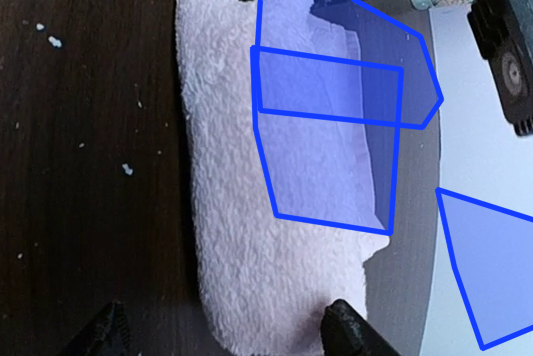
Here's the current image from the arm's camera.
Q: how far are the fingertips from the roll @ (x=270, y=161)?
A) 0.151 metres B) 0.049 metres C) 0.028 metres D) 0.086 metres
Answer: B
